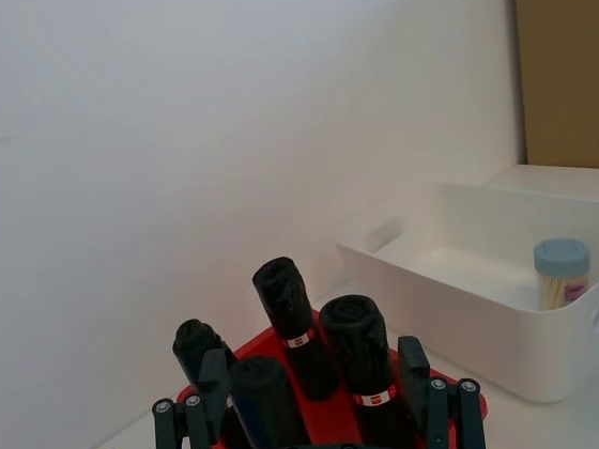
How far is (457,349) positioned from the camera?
1.396ft

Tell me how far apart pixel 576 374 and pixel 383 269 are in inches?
7.61

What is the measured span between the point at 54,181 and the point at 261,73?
268mm

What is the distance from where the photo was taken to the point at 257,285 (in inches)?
15.40

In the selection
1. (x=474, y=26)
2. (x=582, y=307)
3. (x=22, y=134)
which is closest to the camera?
(x=582, y=307)

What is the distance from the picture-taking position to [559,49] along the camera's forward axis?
0.738 m

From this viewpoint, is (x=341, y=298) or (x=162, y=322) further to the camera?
(x=162, y=322)

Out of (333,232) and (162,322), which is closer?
(162,322)

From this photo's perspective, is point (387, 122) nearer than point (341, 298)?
No

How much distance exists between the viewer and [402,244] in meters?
0.614

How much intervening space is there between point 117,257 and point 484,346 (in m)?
0.382

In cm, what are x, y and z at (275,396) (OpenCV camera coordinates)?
(-1.5, 10.8, 26.7)

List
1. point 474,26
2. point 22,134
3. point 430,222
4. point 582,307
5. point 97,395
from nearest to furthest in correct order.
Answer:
1. point 582,307
2. point 22,134
3. point 97,395
4. point 430,222
5. point 474,26

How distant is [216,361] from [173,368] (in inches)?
15.11

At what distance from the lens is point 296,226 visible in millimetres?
592

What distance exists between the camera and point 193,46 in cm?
46.7

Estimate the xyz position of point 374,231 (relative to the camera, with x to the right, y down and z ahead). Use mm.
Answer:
(105, 9, 590)

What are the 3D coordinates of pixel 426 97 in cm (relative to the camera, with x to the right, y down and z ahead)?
(21.1, -21.2, 70.1)

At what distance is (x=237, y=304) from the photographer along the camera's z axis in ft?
1.831

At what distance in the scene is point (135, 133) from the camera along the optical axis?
1.467 feet

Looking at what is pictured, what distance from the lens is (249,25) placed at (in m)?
0.502

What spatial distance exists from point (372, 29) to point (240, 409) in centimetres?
54.9

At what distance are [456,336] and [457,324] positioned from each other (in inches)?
0.73
